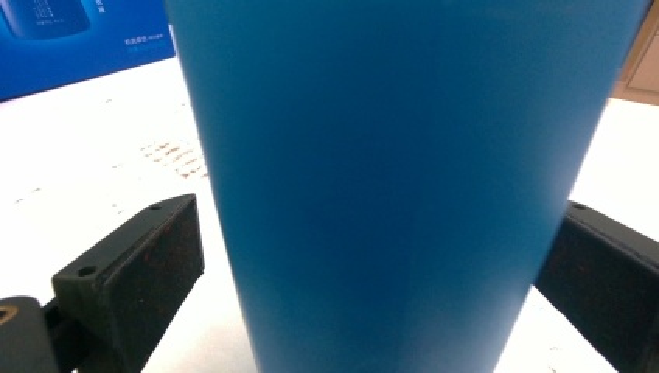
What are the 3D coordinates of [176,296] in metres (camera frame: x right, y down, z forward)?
(-0.036, 0.026, 0.080)

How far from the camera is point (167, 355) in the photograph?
12.0 centimetres

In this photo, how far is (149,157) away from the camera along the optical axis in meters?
0.23

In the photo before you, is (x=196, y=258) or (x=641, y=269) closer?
(x=641, y=269)

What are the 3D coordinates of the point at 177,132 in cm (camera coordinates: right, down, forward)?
(-11.7, -4.1, 26.2)

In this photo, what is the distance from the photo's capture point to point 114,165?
0.22 metres

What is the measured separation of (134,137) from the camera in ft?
0.84

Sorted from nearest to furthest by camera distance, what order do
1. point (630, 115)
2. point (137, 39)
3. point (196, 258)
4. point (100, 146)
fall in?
point (196, 258)
point (100, 146)
point (630, 115)
point (137, 39)

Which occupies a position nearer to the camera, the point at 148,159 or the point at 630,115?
the point at 148,159

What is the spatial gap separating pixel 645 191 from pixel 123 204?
0.30m

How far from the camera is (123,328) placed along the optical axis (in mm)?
60

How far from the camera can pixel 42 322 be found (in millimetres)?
53

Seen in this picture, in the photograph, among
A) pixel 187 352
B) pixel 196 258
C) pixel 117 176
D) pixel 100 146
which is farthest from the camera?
pixel 100 146

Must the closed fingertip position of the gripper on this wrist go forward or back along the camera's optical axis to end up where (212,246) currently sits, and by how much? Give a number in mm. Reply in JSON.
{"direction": "forward", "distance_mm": 51}

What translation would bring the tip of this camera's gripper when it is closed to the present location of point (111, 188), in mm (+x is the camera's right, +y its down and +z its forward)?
(-140, -5, 90)

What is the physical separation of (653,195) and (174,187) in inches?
10.90

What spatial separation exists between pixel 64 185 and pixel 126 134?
67 mm

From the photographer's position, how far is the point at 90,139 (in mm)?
255

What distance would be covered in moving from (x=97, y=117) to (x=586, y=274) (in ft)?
1.12

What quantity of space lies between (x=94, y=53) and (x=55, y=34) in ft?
0.12

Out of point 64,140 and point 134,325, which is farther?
point 64,140

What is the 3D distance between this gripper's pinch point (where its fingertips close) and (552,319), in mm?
91

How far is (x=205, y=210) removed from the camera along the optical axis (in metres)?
0.19

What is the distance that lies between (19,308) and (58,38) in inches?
15.43

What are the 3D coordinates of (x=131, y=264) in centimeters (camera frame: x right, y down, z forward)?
(-3.7, 1.5, 6.3)

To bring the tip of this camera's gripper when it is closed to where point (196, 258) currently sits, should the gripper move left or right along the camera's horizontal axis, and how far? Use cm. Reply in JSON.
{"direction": "left", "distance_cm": 4.5}

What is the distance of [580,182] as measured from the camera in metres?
0.20
